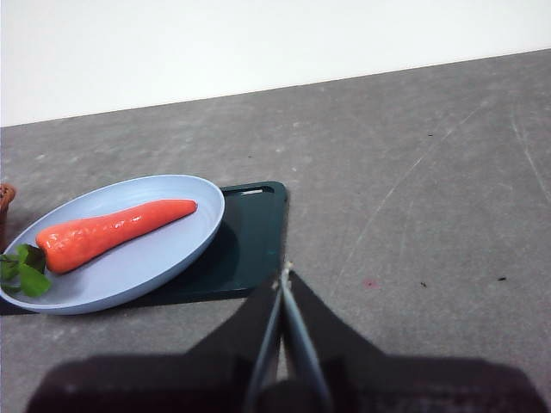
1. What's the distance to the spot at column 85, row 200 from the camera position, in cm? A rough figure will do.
41 centimeters
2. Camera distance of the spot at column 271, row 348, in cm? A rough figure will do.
10 centimeters
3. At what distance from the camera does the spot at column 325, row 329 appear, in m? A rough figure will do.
0.09 meters
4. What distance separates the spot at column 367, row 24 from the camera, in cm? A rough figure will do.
66 centimeters
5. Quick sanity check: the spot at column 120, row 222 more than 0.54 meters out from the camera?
nope
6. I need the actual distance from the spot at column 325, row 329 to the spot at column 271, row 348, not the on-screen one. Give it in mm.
18 millimeters
